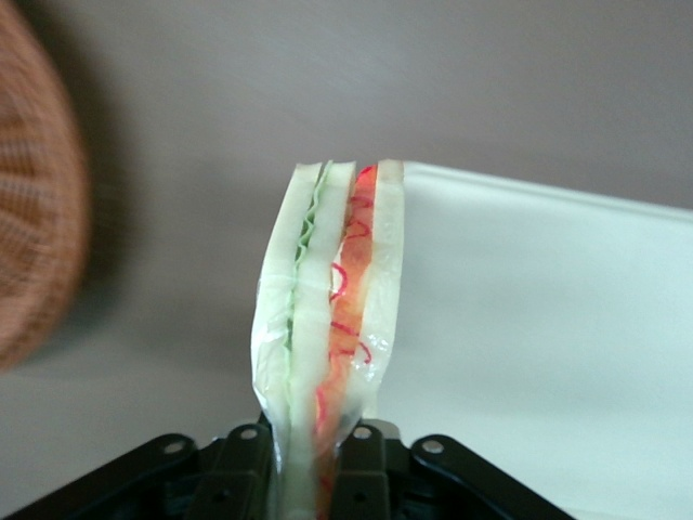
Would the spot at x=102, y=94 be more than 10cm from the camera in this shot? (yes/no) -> yes
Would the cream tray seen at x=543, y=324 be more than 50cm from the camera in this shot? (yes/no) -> no
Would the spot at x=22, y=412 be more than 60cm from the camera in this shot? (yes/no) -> no
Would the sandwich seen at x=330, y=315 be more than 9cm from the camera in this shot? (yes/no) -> yes
